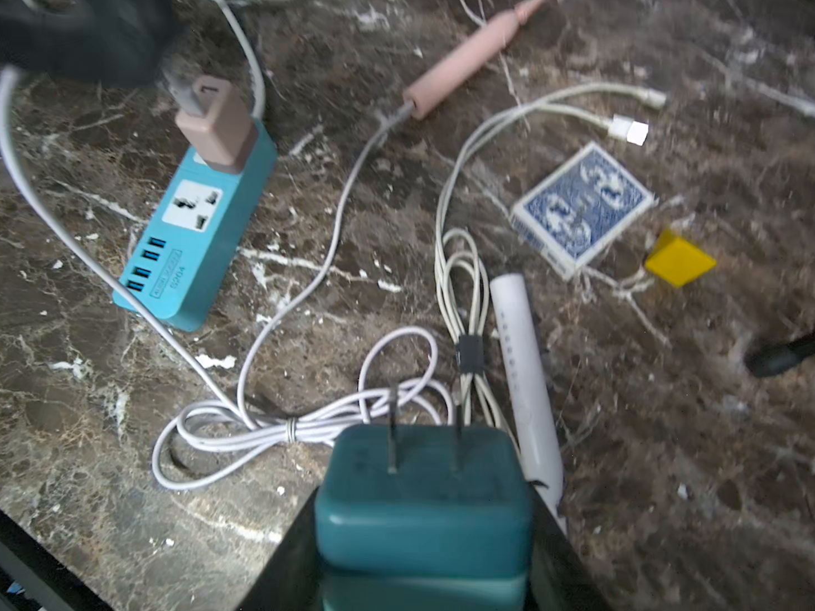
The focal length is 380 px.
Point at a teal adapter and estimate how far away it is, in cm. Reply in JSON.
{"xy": [423, 529], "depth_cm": 6.5}
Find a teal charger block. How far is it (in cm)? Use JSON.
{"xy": [185, 250], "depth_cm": 26.0}
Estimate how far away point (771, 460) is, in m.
0.249
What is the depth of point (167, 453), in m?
0.248
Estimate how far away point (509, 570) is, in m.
0.067
